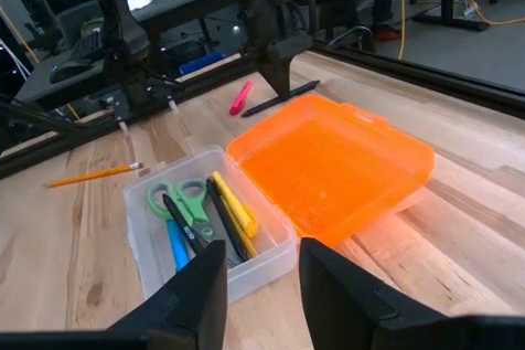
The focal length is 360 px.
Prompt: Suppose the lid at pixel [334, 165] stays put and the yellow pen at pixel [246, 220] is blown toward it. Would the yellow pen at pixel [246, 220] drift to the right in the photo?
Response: Yes.

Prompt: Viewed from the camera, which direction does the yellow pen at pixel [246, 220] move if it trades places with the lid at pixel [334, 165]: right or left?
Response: Right.

